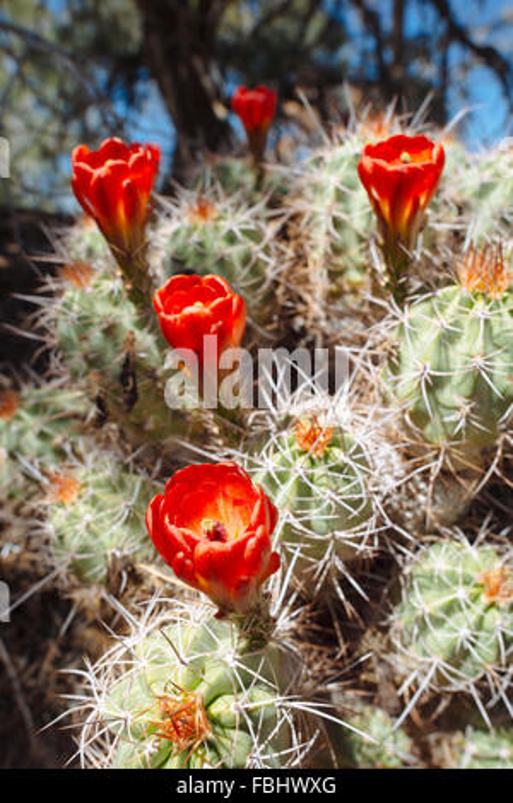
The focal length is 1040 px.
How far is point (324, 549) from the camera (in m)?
0.392
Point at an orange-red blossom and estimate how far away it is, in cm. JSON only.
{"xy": [216, 533], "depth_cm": 33.0}
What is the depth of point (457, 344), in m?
0.385
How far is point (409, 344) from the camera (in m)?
0.398
